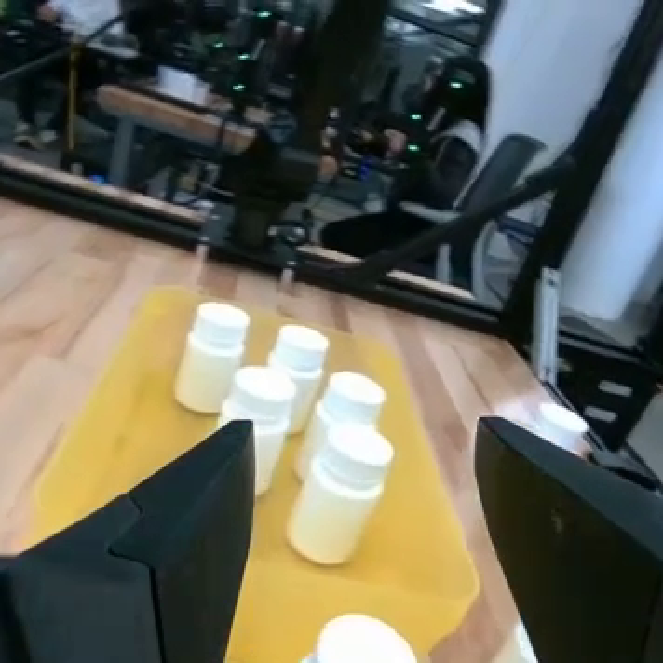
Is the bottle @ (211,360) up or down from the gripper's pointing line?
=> down
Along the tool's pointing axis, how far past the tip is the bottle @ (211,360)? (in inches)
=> around 11.0 in
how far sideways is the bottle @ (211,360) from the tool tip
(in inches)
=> 3.2 in to the left
